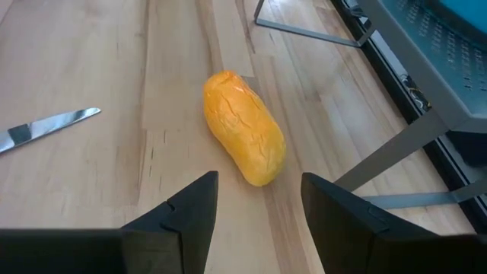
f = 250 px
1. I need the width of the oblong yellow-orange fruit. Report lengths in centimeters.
5.4
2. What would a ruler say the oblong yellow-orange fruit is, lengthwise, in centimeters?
11.2
